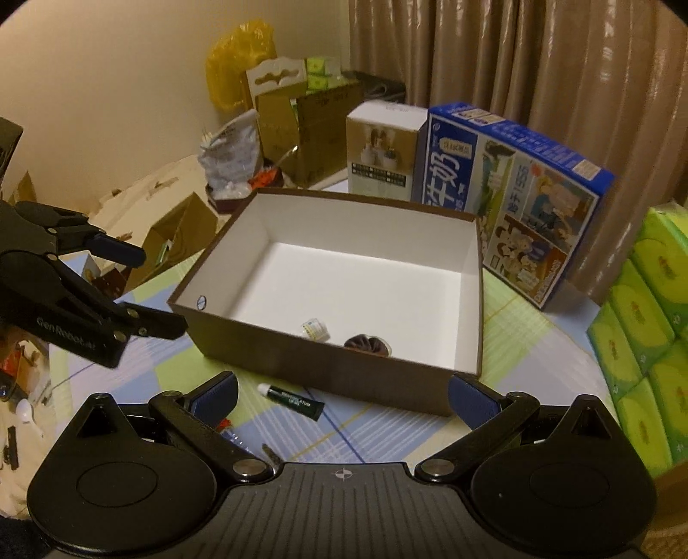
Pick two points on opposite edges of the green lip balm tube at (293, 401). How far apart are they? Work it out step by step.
Actual size ≈ 8.5 cm
Opposite edges: (257, 387), (322, 413)
Apparent size = √((322 - 257)² + (413 - 387)²) = 70 px
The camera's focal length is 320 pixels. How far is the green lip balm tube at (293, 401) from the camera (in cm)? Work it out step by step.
Distance = focal length · actual size / apparent size = 320 · 8.5 / 70 = 38.9 cm
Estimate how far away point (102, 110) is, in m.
1.035
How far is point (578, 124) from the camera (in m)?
0.867
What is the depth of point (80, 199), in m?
1.233
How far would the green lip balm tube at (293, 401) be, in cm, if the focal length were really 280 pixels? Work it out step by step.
Distance = focal length · actual size / apparent size = 280 · 8.5 / 70 = 34.0 cm
